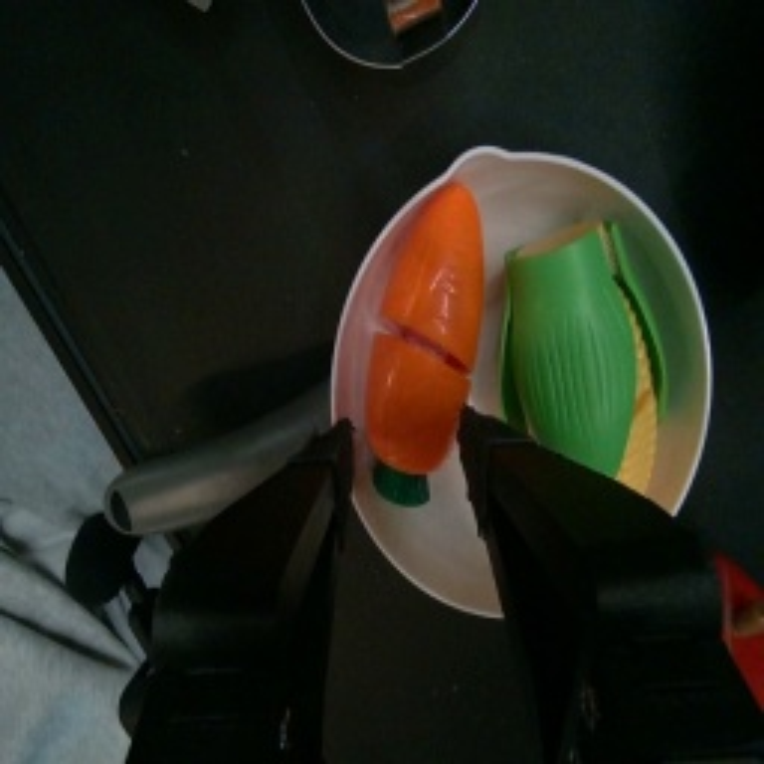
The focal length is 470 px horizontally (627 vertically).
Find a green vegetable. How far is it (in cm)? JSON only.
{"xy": [574, 356], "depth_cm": 13.5}
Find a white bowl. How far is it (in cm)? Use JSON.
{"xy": [684, 314], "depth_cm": 13.6}
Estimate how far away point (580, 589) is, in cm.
7.6
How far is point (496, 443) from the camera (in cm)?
11.8
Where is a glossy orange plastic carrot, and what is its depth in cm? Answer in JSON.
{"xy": [425, 323], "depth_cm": 15.2}
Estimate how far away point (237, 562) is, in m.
0.078
